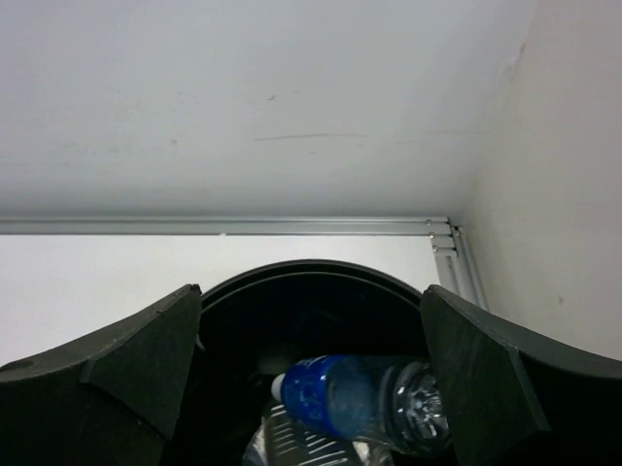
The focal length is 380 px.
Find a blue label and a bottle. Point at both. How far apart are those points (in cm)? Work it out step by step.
Blue label: pixel (303, 388), depth ≈ 33.3 cm
Bottle: pixel (381, 400), depth ≈ 29.0 cm
Gap in the image plane ≈ 6.1 cm
Depth gap = 33.3 - 29.0 = 4.3 cm
Distance = √(gap in the image plane² + depth gap²) = √(6.1² + 4.3²) = 7.5 cm
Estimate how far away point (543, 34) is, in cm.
44.1
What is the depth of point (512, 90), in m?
0.515
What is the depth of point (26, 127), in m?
0.591
